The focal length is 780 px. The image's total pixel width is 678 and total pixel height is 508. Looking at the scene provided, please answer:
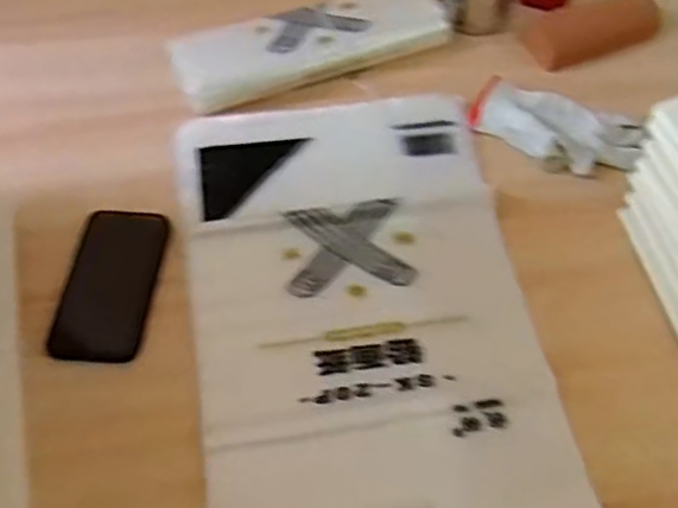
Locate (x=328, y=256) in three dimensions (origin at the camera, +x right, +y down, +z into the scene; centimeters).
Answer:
(-0.9, 0.2, 70.1)

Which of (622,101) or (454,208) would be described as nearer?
(454,208)

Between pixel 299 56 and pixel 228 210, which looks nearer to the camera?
pixel 228 210

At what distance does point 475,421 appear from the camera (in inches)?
24.15

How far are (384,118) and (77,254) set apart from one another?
0.322 meters

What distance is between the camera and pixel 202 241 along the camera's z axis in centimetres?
70.5

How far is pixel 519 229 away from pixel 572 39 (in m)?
0.282

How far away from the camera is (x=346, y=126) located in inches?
30.76

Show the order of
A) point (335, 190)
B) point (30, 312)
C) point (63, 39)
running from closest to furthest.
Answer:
point (30, 312) < point (335, 190) < point (63, 39)

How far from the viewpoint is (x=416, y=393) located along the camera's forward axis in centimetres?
63.0

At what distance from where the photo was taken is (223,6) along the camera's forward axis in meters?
1.038

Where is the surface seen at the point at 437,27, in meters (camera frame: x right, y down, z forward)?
(0.108, -0.248, 0.849)

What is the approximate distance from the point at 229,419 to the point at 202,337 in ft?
0.257

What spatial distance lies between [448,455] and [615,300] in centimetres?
21.3

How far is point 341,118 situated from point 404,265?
7.17 inches

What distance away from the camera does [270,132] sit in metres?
0.777

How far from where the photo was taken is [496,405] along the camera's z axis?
2.040ft

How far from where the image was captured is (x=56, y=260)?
0.702 meters

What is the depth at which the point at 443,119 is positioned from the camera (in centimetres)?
79.2

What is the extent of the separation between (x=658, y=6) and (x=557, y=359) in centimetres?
46.7

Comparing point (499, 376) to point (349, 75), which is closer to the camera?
point (499, 376)

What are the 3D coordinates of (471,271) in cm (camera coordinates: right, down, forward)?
(11.8, 1.5, 68.7)

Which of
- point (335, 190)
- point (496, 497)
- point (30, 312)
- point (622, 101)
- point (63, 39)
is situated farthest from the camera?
point (63, 39)
